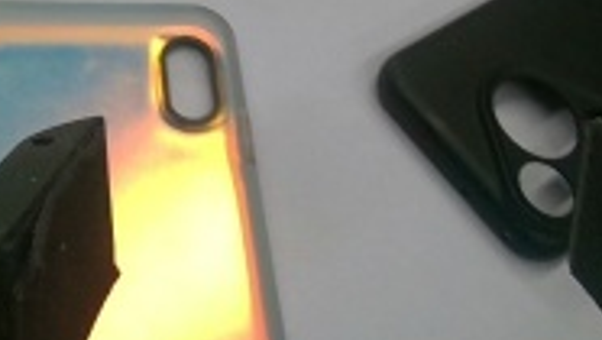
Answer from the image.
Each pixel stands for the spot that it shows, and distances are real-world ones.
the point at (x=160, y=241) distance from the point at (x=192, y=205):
1.3 centimeters
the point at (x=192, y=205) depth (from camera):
18.5 centimeters
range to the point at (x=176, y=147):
19.1 centimeters
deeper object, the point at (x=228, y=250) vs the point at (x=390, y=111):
the point at (x=390, y=111)
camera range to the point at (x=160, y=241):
17.8 centimeters
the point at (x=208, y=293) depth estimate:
17.5 centimeters
